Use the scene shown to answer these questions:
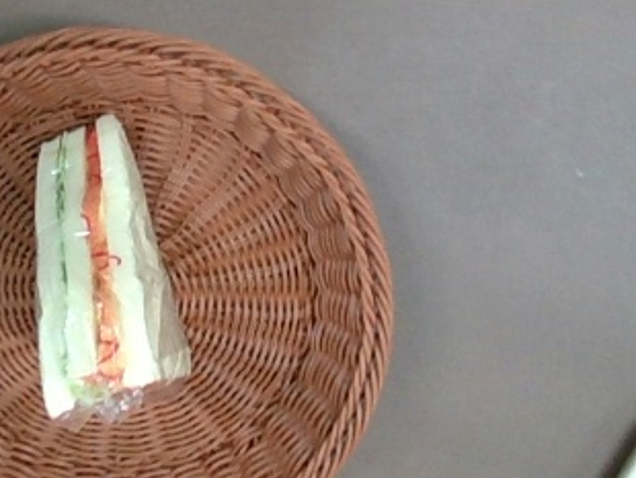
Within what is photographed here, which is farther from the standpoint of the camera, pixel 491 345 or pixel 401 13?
pixel 491 345

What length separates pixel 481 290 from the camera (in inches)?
18.96

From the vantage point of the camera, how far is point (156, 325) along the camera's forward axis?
37.6 centimetres

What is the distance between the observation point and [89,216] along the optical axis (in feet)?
1.221

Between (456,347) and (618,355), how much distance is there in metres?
0.096

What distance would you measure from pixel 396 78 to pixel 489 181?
80 millimetres

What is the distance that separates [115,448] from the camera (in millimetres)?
467

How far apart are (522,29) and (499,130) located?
2.23 inches

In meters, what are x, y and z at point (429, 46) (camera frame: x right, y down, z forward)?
(0.061, -0.108, 0.448)

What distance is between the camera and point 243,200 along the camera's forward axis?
439 millimetres

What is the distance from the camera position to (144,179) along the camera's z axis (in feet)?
1.406

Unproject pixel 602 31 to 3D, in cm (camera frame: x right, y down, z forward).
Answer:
(15.6, -11.6, 45.6)

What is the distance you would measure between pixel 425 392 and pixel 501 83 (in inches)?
7.34

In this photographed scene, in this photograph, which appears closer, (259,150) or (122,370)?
(122,370)

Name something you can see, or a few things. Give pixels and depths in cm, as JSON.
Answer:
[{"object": "basket", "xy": [267, 411], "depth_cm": 47.1}, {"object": "sandwich", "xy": [97, 273], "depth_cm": 35.8}]

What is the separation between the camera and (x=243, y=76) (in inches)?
15.12

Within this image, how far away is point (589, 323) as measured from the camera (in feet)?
1.614

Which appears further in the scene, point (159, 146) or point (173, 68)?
point (159, 146)
